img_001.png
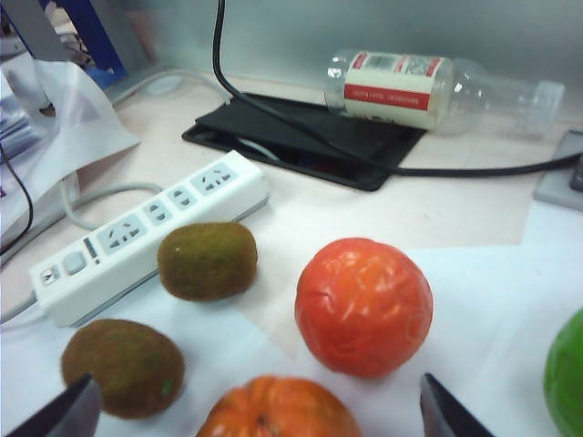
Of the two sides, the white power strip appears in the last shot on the left.
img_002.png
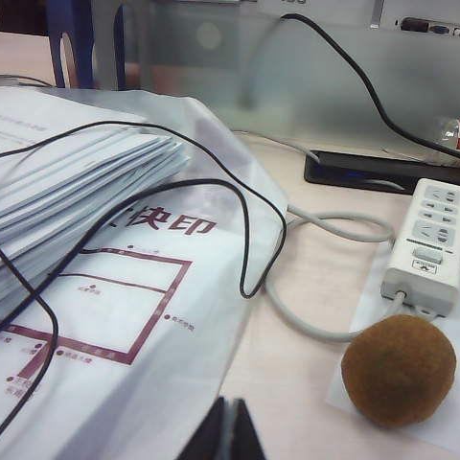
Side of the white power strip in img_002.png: right.
